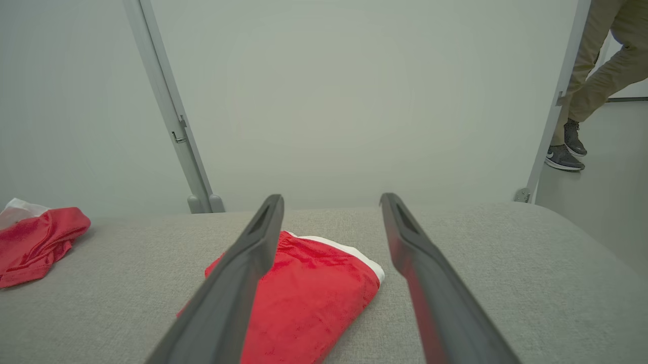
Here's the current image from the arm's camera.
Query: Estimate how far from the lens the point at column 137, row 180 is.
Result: Close to 77.2cm.
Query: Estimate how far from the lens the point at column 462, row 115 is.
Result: Close to 59.1cm.
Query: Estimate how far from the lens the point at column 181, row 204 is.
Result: Close to 80.2cm.
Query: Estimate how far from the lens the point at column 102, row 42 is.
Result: Close to 59.3cm.
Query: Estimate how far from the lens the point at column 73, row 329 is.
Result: Close to 25.1cm.
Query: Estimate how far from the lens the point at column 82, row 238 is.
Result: Close to 41.8cm.
